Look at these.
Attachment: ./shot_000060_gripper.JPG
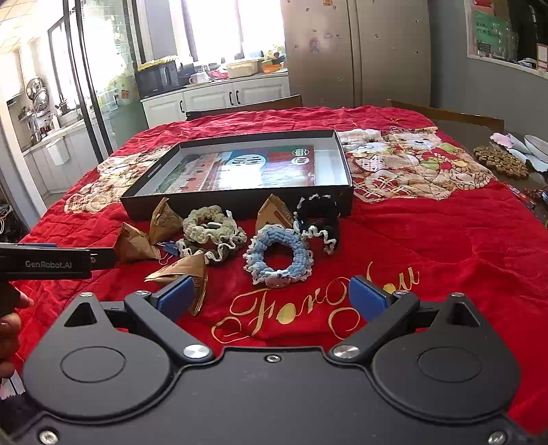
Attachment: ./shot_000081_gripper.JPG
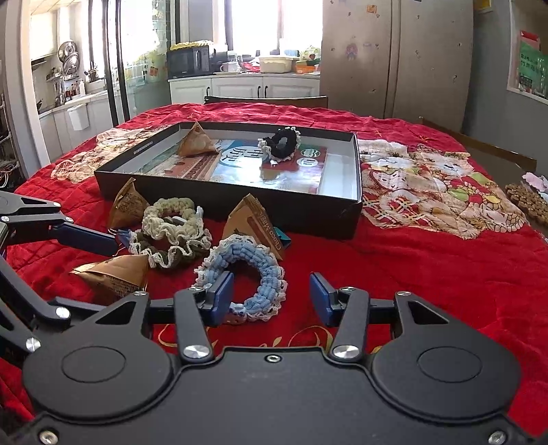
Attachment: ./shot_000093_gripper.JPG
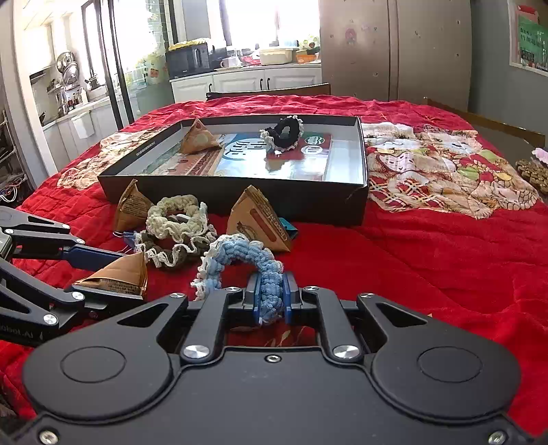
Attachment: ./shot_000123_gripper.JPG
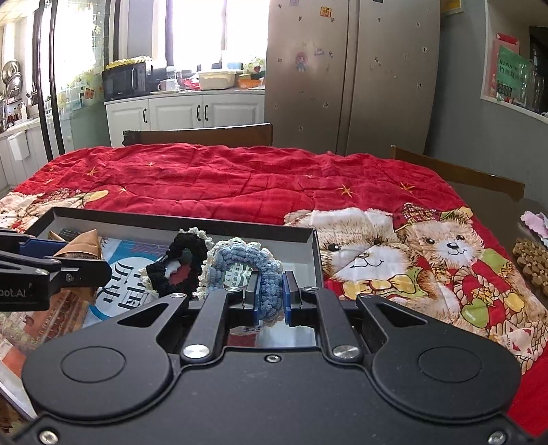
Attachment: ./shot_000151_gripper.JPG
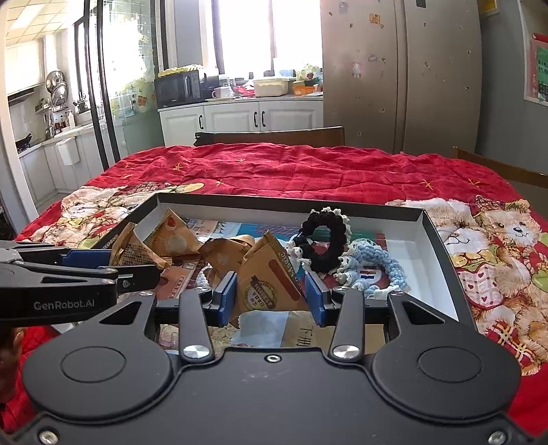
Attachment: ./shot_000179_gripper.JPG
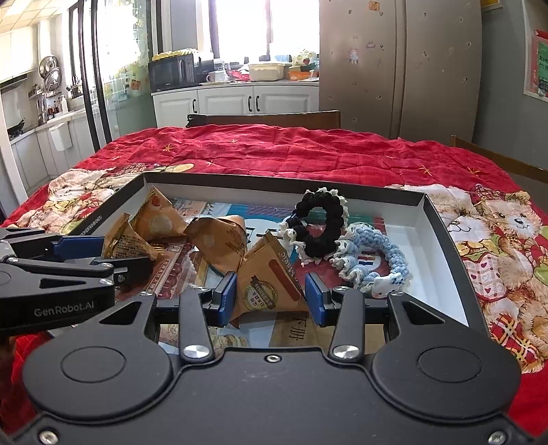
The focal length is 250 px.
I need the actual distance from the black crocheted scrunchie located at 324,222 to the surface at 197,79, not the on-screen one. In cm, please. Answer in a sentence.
My estimate is 191.1cm.
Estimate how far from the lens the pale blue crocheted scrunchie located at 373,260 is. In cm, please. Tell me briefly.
Depth: 19.4cm.
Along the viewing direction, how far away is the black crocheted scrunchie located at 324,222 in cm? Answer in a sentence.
It's about 22.6cm away.
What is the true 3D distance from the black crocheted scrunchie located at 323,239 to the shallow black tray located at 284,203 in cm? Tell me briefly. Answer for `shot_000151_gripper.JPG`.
Approximately 5.8cm.
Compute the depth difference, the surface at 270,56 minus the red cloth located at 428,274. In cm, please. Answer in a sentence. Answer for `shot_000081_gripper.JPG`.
It's 158.4cm farther away.
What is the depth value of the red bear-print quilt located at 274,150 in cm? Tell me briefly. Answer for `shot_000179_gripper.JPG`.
Depth: 41.1cm.
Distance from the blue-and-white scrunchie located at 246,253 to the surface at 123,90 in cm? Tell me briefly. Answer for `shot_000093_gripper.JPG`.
roughly 210.4cm
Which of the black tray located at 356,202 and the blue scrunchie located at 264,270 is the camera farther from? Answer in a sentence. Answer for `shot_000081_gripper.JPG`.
The farther one is the black tray.
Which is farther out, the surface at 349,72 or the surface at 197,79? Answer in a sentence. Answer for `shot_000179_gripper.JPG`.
I'd go with the surface at 197,79.
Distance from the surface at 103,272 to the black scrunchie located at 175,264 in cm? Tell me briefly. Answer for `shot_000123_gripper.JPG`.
approx 7.4cm
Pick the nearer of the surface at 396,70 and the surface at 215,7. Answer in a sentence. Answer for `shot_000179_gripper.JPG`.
Pretty sure it's the surface at 396,70.
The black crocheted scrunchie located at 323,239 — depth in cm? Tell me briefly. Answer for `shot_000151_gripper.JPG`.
24.5cm from the camera.
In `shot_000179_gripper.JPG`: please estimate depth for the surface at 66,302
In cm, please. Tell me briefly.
Close to 8.4cm.
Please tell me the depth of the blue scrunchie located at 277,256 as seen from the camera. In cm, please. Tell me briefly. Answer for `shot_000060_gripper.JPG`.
About 25.3cm.
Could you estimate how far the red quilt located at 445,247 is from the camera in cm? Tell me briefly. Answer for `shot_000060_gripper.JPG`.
Close to 23.1cm.
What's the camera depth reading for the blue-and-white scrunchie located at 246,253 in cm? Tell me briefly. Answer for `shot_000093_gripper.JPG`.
Somewhere near 14.9cm.
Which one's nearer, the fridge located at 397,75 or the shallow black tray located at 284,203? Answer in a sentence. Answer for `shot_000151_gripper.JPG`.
It's the shallow black tray.
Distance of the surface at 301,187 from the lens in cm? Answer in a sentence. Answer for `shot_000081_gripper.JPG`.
The surface at 301,187 sits about 29.4cm away.
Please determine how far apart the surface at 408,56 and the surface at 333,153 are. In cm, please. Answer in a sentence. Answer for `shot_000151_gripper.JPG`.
It comes to 100.6cm.
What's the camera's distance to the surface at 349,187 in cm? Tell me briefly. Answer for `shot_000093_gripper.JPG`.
Somewhere near 19.6cm.
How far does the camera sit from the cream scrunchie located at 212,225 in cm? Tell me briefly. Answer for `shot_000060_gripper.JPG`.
About 29.1cm from the camera.
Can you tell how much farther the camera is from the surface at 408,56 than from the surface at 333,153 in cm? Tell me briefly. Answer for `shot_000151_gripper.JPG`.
47.9cm, approximately.
